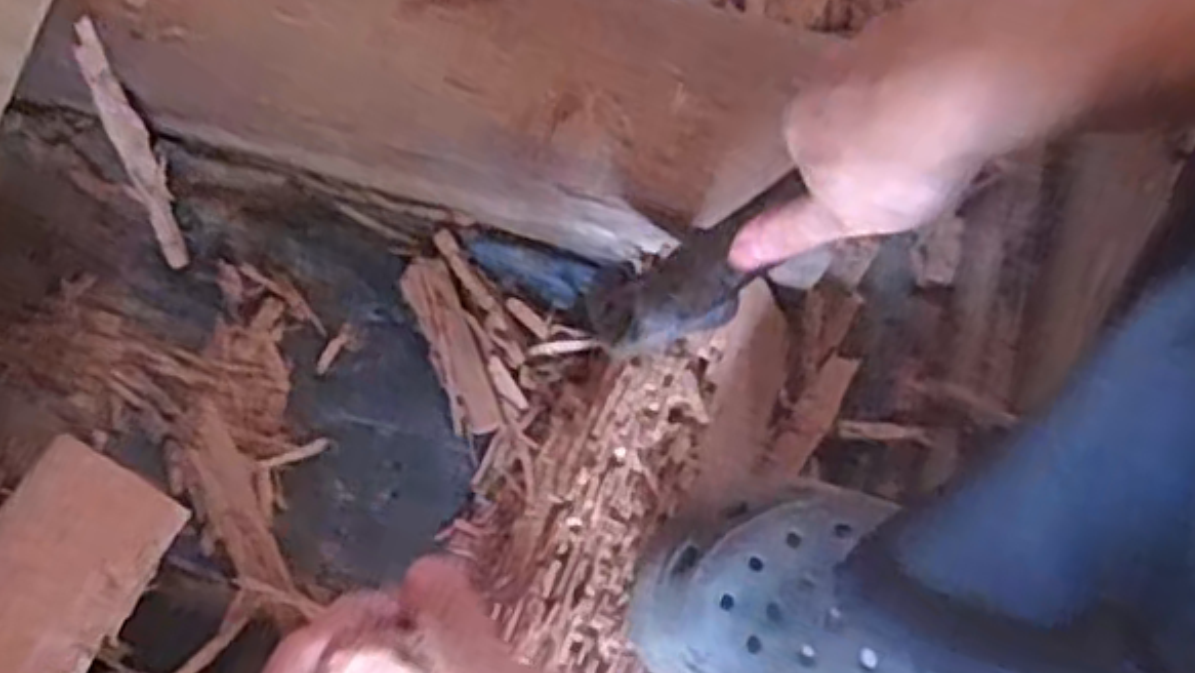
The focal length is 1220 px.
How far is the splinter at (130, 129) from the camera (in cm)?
60.1
